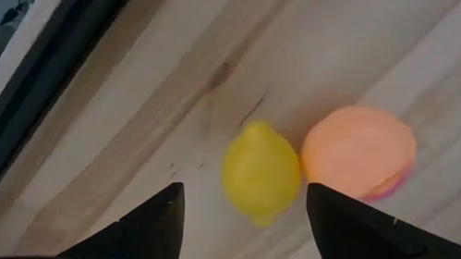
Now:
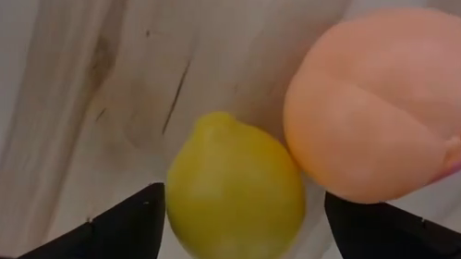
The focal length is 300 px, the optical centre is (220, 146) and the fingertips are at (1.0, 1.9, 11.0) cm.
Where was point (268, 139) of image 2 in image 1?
[289, 147]
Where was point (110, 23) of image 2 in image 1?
[234, 56]
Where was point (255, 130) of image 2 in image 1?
[282, 140]
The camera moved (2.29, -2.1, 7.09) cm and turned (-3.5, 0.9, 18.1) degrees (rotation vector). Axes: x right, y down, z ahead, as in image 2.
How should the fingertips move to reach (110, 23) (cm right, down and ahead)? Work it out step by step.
Match in image 1: (234, 56)
Lens distortion: small
Corrected for the turn = (234, 56) rotated by (3.5, -0.9, -18.1) degrees = (197, 37)
Shift in x = 197 − 110 = 87 px
Pixels from centre = 197 − 220 = -23 px
Depth = (focal length × move right − pixels from centre × move ahead) ÷ shift = (300 × 2.29 − (-23) × 7.09) ÷ 87 = (687 − (-163.07)) ÷ 87 = 850.07 ÷ 87 = 9.8 cm
Right of the camera = (x − centre x) × depth ÷ focal length = (110 − 220) × 9.8 ÷ 300 = -3.6 cm
Down from the camera = (y − centre y) × depth ÷ focal length = (23 − 146) × 9.8 ÷ 300 = -4.0 cm
From the fingertips = (right, down, depth) − fingertips = (-3.6, -4.0, 9.8) − (1.0, 1.9, 11.0) = (-4.6, -5.9, -1.2) cm
Would the fingertips close on that exact spot? no
